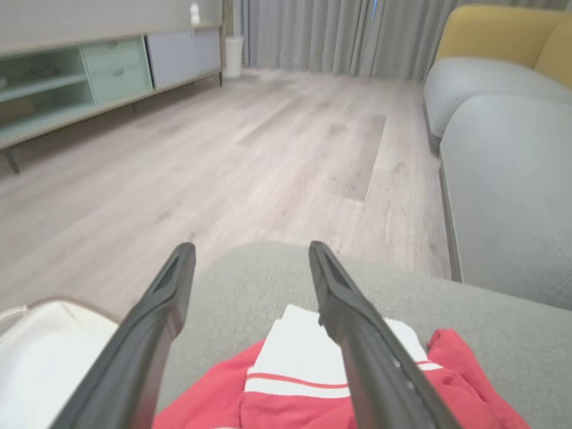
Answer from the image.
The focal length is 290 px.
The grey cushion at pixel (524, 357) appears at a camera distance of 27 cm.
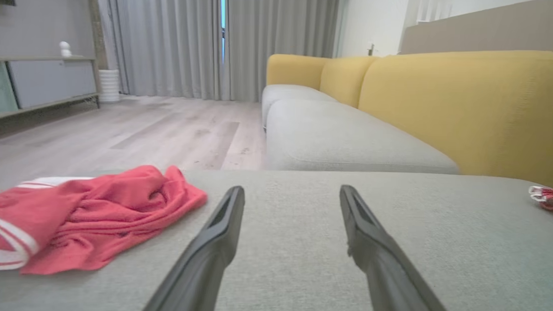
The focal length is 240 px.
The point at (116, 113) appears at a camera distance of 255 cm.
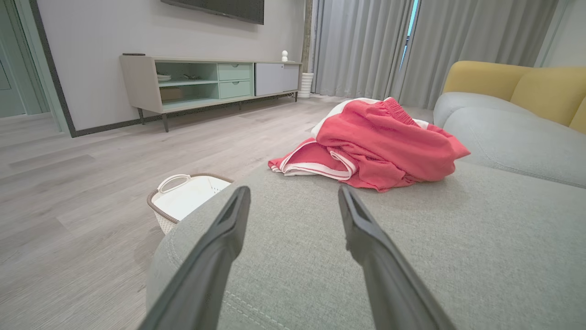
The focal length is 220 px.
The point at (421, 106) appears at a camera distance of 336 cm.
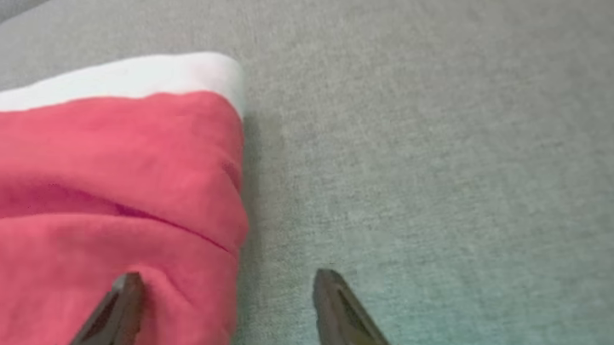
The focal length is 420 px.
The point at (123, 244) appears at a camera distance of 10 cm.
